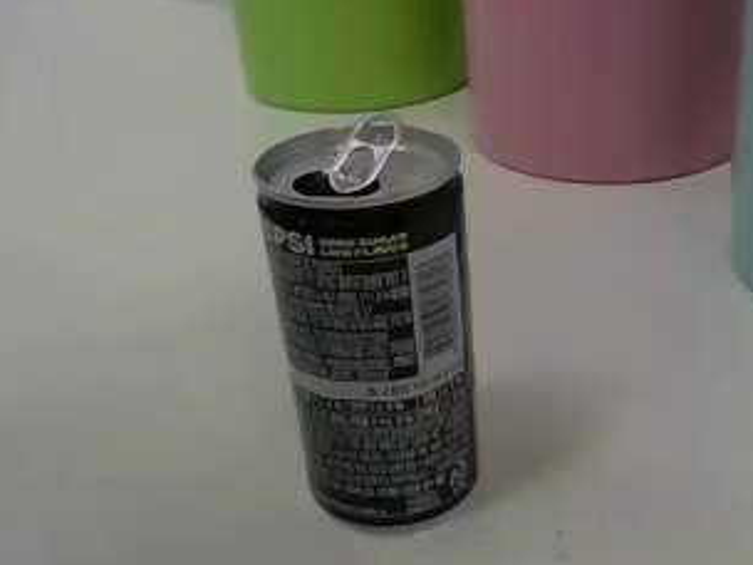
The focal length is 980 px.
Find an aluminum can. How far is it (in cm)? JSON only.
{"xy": [362, 320], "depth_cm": 24.2}
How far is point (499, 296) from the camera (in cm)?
39.8
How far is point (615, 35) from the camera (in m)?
0.451
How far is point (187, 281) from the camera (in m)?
0.415
